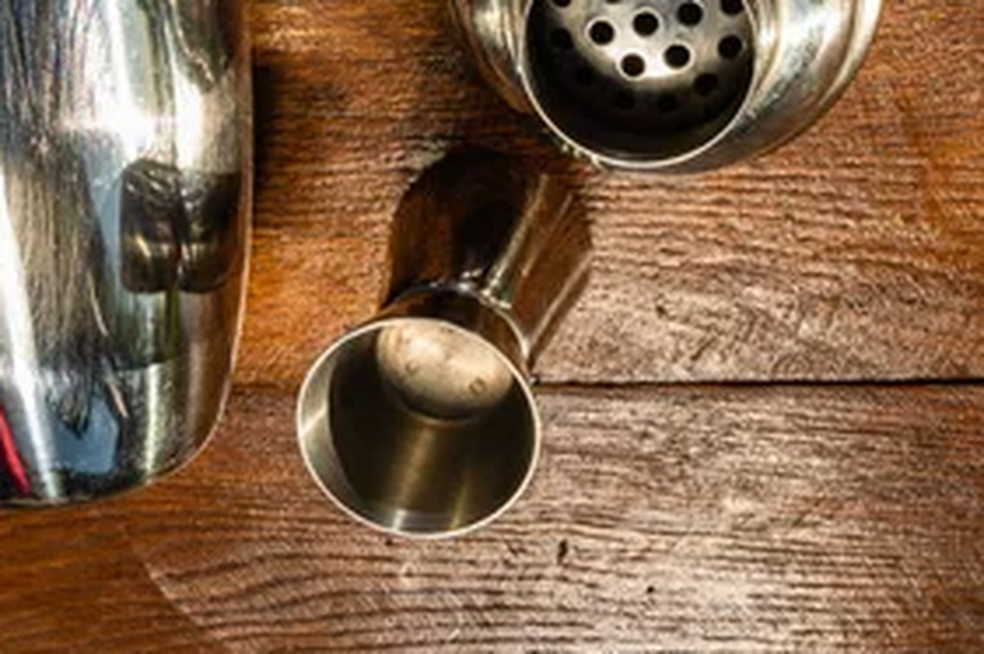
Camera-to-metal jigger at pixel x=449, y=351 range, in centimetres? 53.3 centimetres.
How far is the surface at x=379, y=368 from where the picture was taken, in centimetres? 53.3 centimetres.
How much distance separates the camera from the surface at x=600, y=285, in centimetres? 54.6 centimetres.
